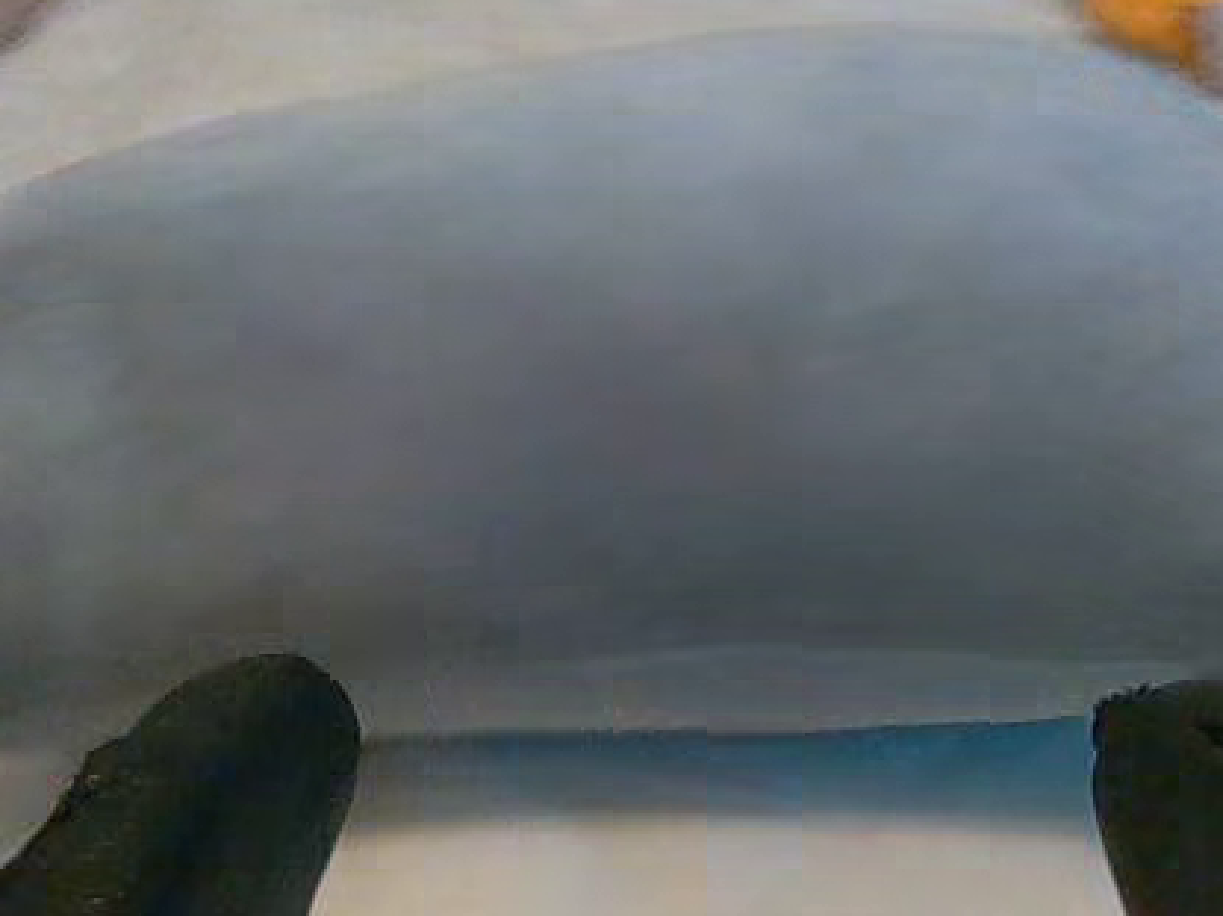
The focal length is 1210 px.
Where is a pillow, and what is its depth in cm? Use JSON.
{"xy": [800, 381], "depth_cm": 25.3}
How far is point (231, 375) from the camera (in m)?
0.286
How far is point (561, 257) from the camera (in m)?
0.271
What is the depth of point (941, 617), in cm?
25.1
